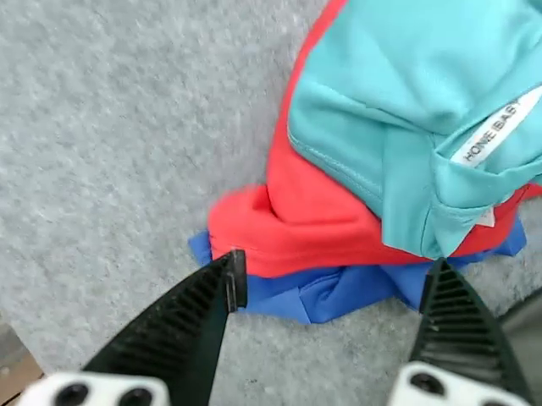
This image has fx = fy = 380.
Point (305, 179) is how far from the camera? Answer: About 23 centimetres
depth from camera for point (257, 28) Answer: About 27 centimetres
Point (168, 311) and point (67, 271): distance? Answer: About 22 centimetres
